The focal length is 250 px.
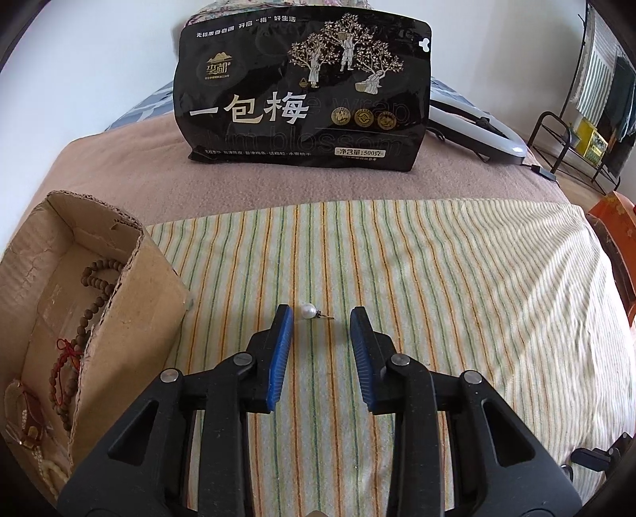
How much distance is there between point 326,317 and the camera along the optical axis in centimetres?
13.2

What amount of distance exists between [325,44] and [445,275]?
0.672 feet

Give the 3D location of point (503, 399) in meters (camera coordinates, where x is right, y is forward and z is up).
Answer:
(0.056, 0.049, -0.046)

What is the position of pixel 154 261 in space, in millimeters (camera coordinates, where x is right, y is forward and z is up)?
(-71, 89, -5)

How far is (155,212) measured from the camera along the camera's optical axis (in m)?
0.179

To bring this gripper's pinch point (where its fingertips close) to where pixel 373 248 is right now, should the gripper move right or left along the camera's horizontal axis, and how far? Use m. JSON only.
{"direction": "right", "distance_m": 0.036}

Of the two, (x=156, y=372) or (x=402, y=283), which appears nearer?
(x=156, y=372)

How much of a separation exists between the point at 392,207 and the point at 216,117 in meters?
0.178

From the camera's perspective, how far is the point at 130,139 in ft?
0.890

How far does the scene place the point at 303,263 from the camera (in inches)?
5.96

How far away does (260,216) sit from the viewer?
6.80 inches

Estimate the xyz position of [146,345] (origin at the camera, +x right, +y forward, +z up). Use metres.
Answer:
(-0.081, 0.088, -0.044)

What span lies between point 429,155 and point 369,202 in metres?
0.135

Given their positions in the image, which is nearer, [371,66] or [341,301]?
[341,301]

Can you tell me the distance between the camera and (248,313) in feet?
0.428

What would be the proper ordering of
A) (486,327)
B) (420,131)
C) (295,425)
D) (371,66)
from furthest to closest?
1. (420,131)
2. (371,66)
3. (486,327)
4. (295,425)

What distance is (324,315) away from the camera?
0.133m

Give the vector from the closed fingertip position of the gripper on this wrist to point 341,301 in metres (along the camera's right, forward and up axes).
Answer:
(0.013, 0.007, 0.006)

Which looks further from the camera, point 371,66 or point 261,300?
point 371,66

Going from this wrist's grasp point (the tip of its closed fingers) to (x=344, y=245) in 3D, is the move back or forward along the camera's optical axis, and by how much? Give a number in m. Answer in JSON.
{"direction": "forward", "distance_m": 0.031}

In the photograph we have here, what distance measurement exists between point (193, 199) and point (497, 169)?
36.3 centimetres

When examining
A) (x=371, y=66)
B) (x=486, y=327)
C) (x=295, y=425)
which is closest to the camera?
(x=295, y=425)

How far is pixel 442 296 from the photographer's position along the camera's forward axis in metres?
0.140

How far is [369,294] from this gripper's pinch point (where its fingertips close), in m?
0.032

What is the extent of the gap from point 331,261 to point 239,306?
0.062m

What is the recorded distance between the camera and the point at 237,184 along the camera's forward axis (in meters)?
0.201

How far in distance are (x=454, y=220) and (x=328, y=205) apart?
0.107 meters
